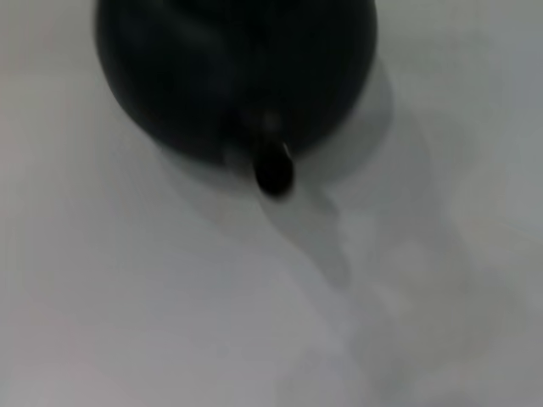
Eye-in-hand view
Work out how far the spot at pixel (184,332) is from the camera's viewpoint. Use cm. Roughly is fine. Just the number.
22

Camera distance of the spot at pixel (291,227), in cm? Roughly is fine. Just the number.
25

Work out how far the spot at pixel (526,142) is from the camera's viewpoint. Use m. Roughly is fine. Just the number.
0.27

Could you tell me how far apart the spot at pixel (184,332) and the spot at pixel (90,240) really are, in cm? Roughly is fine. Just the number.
6

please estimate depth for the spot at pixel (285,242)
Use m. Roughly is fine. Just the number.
0.24

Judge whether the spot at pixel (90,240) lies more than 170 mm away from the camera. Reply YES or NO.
YES.

